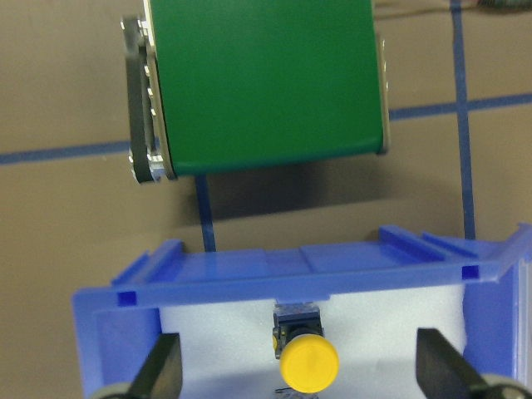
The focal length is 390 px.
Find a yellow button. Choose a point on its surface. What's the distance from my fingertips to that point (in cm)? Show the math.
Where the fingertips would meet: pixel (296, 338), depth ≈ 16.0 cm
Yellow button: pixel (309, 362), depth ≈ 25.3 cm
Forward = object depth - fingertip depth = 25.3 - 16.0 = 9.3 cm
Right of the fingertips ≈ 1.6 cm
Down from the fingertips ≈ 4.9 cm
Total distance = √(forward² + right² + down²) = √(9.3² + 1.6² + 4.9²) = 10.6 cm
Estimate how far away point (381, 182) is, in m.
0.346
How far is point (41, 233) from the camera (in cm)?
33.5
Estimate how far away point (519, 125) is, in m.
0.348
